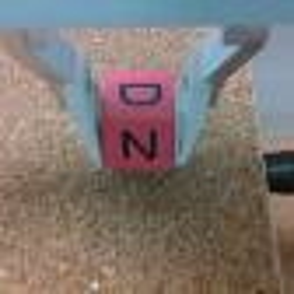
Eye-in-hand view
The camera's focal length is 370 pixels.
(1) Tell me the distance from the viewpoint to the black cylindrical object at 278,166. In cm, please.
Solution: Approximately 26.9 cm.
